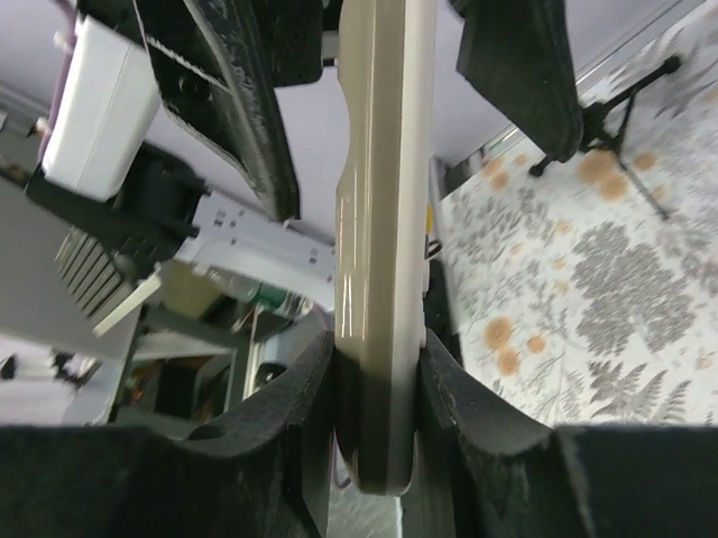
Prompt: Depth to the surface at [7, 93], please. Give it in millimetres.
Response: 726

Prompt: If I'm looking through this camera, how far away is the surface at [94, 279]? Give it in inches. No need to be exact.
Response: 36

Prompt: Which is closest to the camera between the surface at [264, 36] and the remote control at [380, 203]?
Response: remote control at [380, 203]

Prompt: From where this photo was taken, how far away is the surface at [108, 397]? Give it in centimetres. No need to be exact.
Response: 227

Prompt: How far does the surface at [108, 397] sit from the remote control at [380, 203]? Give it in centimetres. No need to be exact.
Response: 253

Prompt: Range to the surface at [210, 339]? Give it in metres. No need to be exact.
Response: 2.67

